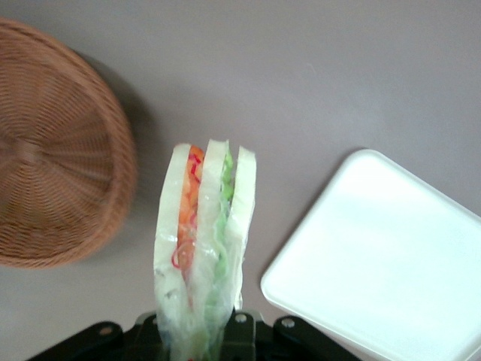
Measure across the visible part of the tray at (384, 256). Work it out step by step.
Actual size ≈ 28.0 cm
Edges: (350, 345), (446, 196)
Apparent size = √((446 − 350)² + (345 − 196)²) = 177 px
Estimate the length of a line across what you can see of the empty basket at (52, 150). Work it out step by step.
Actual size ≈ 25.3 cm
Edges: (68, 48), (68, 262)
Apparent size = 262 − 48 = 214 px
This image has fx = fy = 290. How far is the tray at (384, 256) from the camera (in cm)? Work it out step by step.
Distance = focal length × actual size / apparent size = 290 × 28.0 / 177 = 45.9 cm
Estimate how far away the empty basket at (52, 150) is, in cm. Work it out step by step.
Distance = focal length × actual size / apparent size = 290 × 25.3 / 214 = 34.3 cm
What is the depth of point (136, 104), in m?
0.370
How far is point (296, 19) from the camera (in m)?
0.343
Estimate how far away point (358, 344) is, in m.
0.479
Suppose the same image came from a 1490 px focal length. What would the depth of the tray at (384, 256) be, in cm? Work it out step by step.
Distance = focal length × actual size / apparent size = 1490 × 28.0 / 177 = 235.7 cm
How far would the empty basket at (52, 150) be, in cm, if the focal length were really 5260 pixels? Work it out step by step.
Distance = focal length × actual size / apparent size = 5260 × 25.3 / 214 = 621.9 cm
